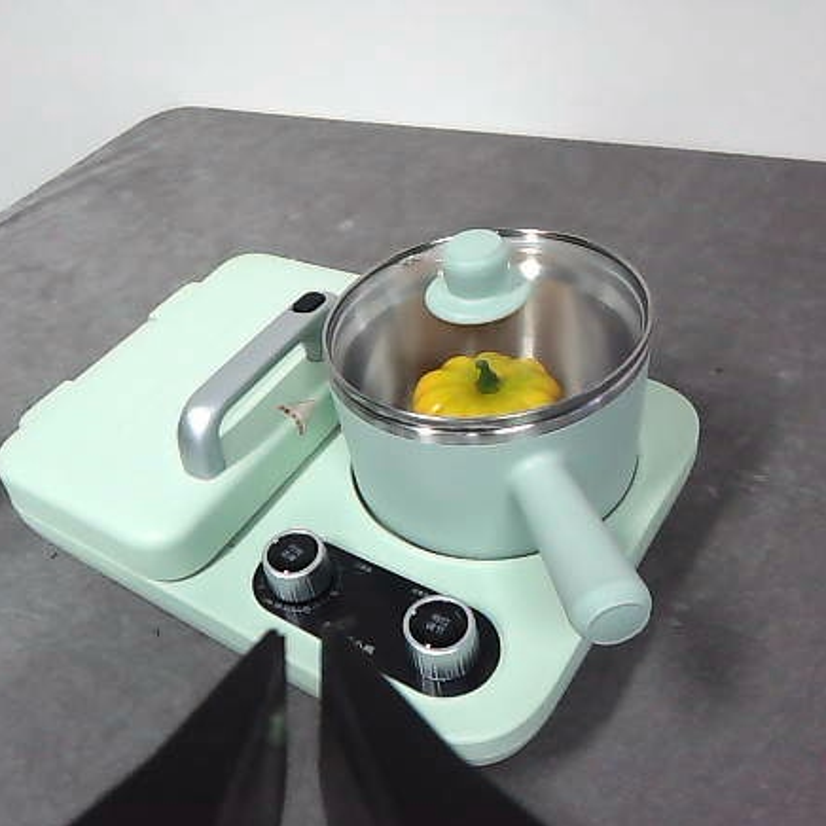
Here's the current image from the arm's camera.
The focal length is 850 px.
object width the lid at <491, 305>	10 cm.
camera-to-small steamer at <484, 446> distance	37 cm.
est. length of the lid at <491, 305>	15 cm.
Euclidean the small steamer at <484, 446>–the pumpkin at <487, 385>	6 cm.
